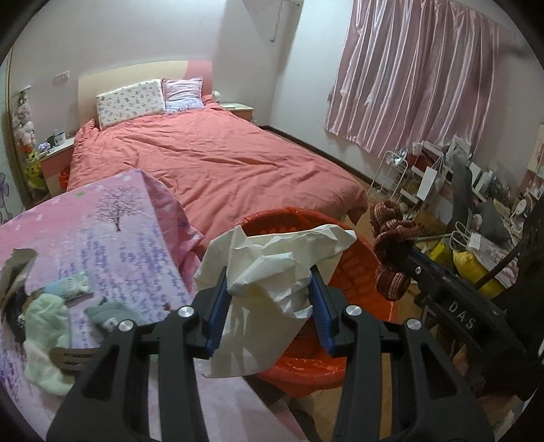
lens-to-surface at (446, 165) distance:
1197 millimetres
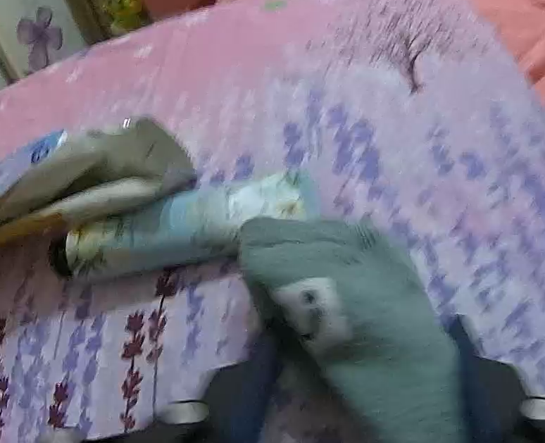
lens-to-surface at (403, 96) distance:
197 millimetres
